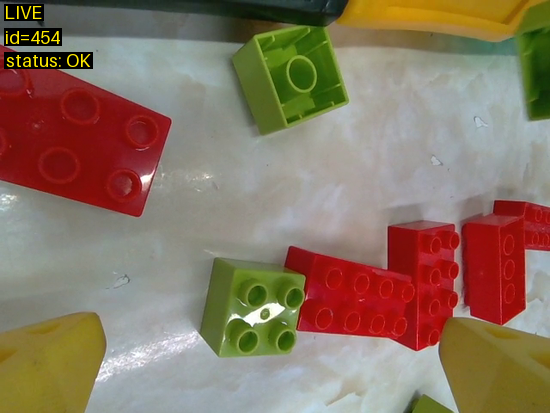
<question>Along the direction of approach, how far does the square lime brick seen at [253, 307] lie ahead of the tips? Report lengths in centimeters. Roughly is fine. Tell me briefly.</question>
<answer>2 centimetres forward.</answer>
